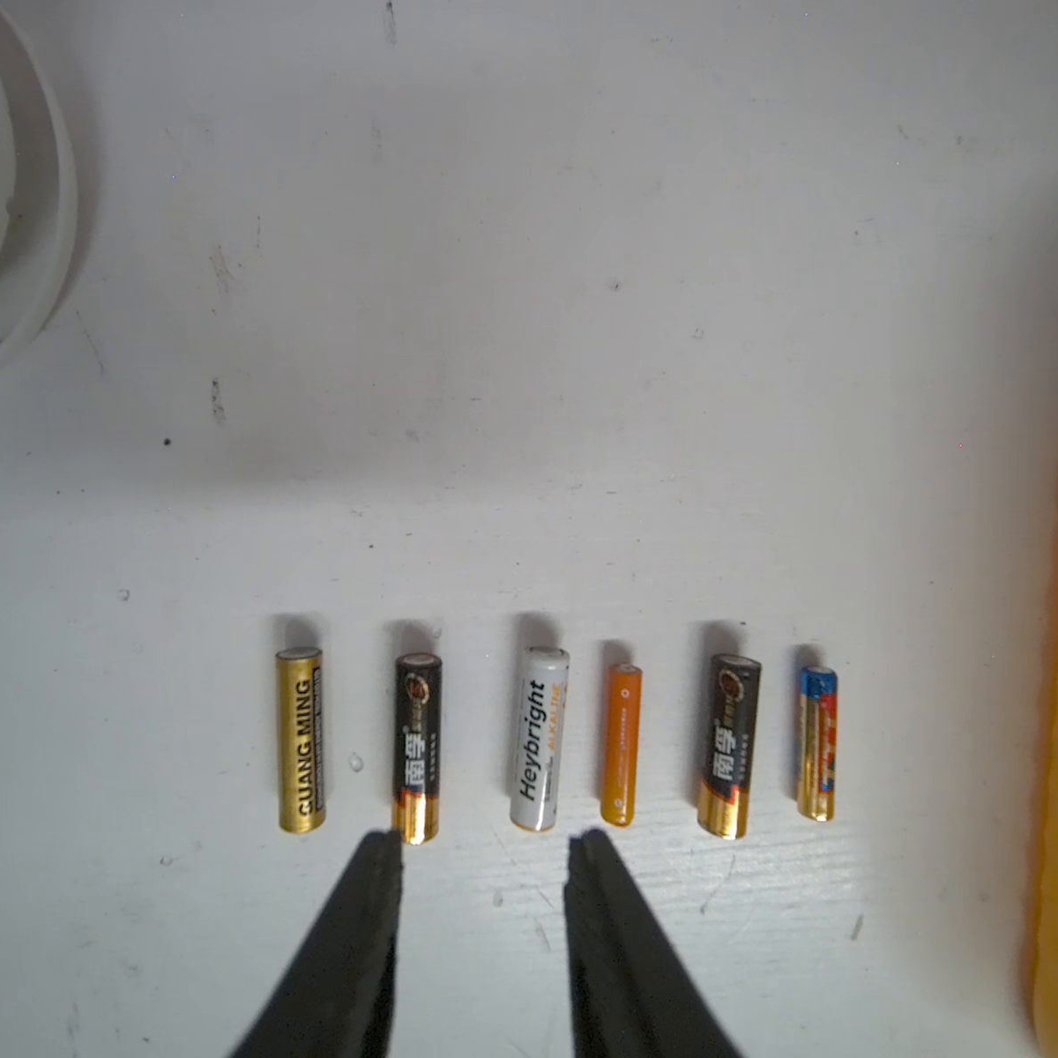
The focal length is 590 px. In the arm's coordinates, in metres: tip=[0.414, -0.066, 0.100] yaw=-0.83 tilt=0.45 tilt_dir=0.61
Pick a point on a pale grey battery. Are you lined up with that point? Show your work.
Pale grey battery: at (540, 696)
Going straight down, the gripper lands at: (473, 687)
Error right in the image ~ 0.018 m
Error up in the image ~ 0.001 m
Image right, in the arm's axes = (cos(yaw), sin(yaw)) = (cos(-0.83), sin(-0.83)) = (0.675, -0.738)
Image up, in the arm's axes = (-sin(yaw), cos(yaw)) = (0.738, 0.675)
Move = error right * image right + error up * image up = 0.018 * (0.675, -0.738) + 0.001 * (0.738, 0.675) = (0.013, -0.013) m
Target = tip + move = (0.414, -0.066) + (0.013, -0.013) = (0.427, -0.079) m
Length of the move = sqrt(0.013**2 + (-0.013)**2) = 0.018 m
Lined up (within 0.02 m)? 0.018 < 0.02, so yes
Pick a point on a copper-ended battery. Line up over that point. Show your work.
Copper-ended battery: at (735, 674)
Going straight down, the gripper lands at: (473, 687)
Error right in the image ~ 0.076 m
Error up in the image ~ 0.006 m
Image right, in the arm's axes = (cos(yaw), sin(yaw)) = (cos(-0.83), sin(-0.83)) = (0.675, -0.738)
Image up, in the arm's axes = (-sin(yaw), cos(yaw)) = (0.738, 0.675)
Move = error right * image right + error up * image up = 0.076 * (0.675, -0.738) + 0.006 * (0.738, 0.675) = (0.056, -0.052) m
Target = tip + move = (0.414, -0.066) + (0.056, -0.052) = (0.470, -0.118) m
Length of the move = sqrt(0.056**2 + (-0.052)**2) = 0.076 m
Already lined up (within 0.02 m)? 0.076 >= 0.02, so no
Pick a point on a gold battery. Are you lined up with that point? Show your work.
Gold battery: at (294, 663)
Going straight down, the gripper lands at: (473, 687)
Error right in the image ~ -0.051 m
Error up in the image ~ 0.010 m
Image right, in the arm's axes = (cos(yaw), sin(yaw)) = (cos(-0.83), sin(-0.83)) = (0.675, -0.738)
Image up, in the arm's axes = (-sin(yaw), cos(yaw)) = (0.738, 0.675)
Move = error right * image right + error up * image up = -0.051 * (0.675, -0.738) + 0.010 * (0.738, 0.675) = (-0.027, 0.044) m
Target = tip + move = (0.414, -0.066) + (-0.027, 0.044) = (0.387, -0.022) m
Length of the move = sqrt((-0.027)**2 + 0.044**2) = 0.052 m
Lined up (within 0.02 m)? 0.052 >= 0.02, so no
